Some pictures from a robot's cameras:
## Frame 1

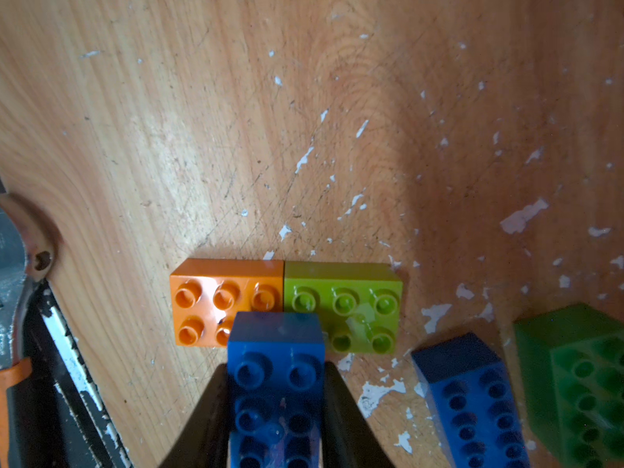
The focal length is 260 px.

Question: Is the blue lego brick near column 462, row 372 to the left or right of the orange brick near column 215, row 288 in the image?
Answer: right

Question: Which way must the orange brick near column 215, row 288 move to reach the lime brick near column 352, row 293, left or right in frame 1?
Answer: right

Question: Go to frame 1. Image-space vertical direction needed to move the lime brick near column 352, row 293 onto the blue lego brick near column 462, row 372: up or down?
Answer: down

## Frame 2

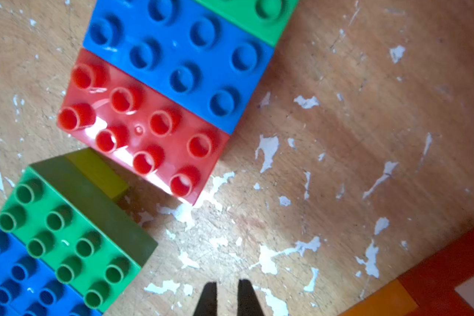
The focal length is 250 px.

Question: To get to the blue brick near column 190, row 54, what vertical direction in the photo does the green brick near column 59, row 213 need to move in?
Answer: up

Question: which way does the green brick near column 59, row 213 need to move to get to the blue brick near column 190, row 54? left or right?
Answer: right

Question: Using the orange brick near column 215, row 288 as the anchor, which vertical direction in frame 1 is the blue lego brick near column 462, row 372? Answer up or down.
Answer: down

